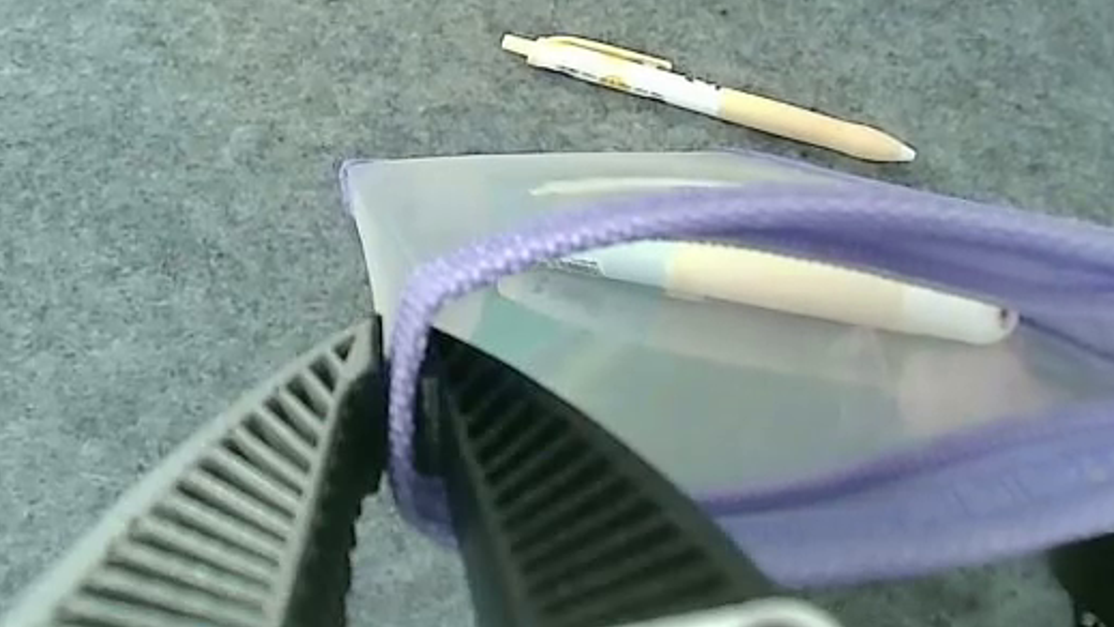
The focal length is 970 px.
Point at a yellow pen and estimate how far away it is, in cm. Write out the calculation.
Position in the image: (705, 93)
Opposite edges: (505, 36), (914, 154)
Apparent size = sqrt((914 - 505)**2 + (154 - 36)**2) = 426 px
True size ~ 14.4 cm
Depth = focal length * true size / apparent size = 970 * 14.4 / 426 = 32.8 cm
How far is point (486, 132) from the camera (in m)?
0.326
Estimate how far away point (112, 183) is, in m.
0.309
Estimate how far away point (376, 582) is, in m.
0.267
